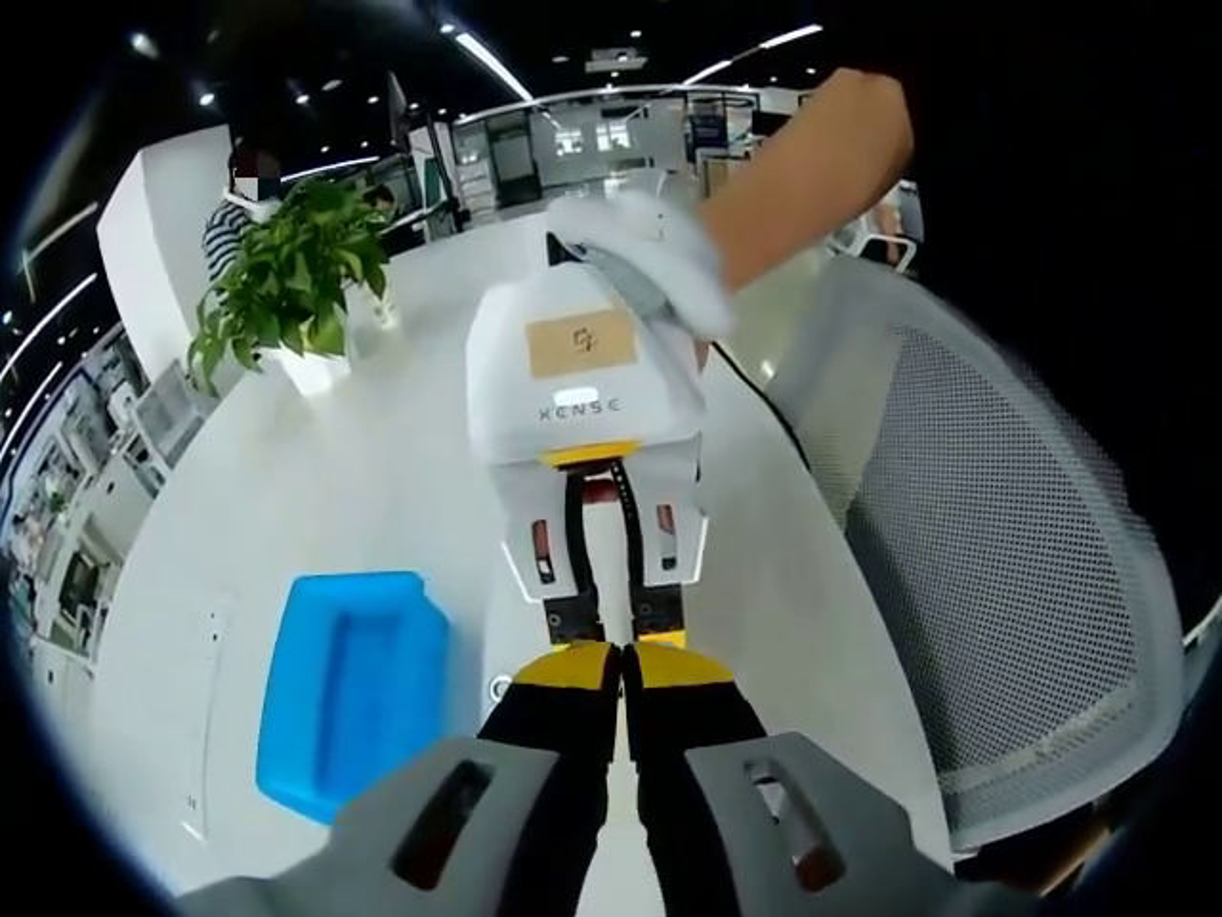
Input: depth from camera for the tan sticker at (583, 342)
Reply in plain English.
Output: Estimated at 9.1 centimetres.
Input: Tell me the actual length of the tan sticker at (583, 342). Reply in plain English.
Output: Probably 2.5 centimetres.
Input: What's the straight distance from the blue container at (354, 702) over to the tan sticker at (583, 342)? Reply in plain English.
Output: The distance is about 27.9 centimetres.
